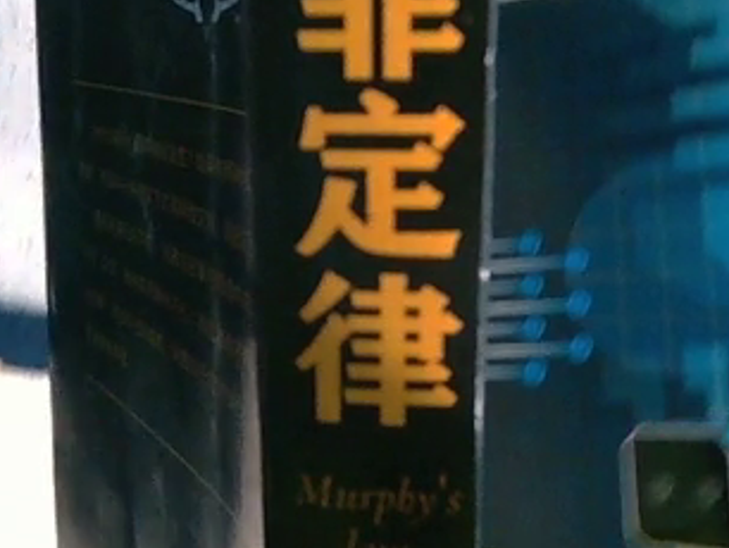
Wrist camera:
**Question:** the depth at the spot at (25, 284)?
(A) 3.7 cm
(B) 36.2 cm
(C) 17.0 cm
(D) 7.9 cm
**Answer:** (B)

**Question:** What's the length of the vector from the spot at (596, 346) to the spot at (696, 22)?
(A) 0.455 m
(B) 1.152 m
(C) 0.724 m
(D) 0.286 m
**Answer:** (D)

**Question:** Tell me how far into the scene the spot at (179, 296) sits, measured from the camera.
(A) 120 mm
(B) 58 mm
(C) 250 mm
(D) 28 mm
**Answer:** (A)

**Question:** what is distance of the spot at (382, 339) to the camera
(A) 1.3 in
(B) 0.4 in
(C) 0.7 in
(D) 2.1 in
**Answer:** (D)

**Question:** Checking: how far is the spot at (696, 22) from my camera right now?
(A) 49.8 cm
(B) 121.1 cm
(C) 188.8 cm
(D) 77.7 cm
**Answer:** (D)

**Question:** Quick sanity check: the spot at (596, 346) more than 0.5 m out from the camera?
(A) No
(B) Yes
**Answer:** (B)

